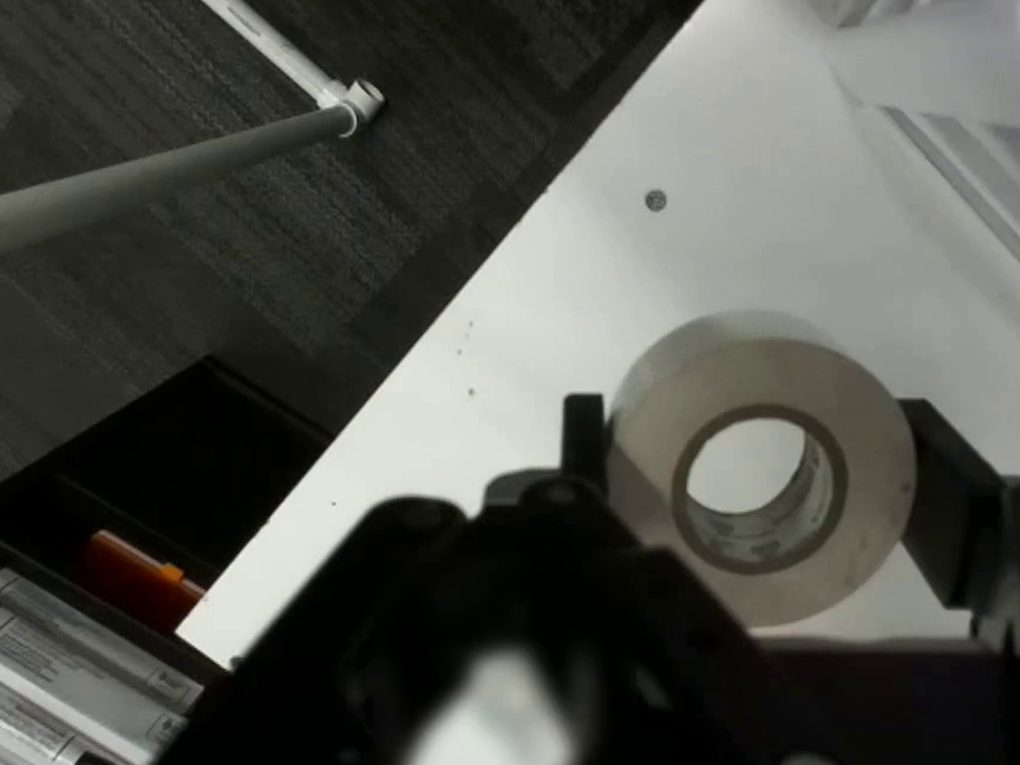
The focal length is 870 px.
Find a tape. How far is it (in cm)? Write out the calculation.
Location: (743, 365)
Endpoints: (638, 361), (883, 560)
Apparent size = √((883 − 638)² + (560 − 361)²) = 316 px
Physical size ≈ 5.7 cm
Distance from the camera = focal length × physical size / apparent size = 870 × 5.7 / 316 = 15.7 cm
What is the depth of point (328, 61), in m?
1.069
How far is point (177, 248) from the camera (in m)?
1.178
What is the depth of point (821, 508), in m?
0.159
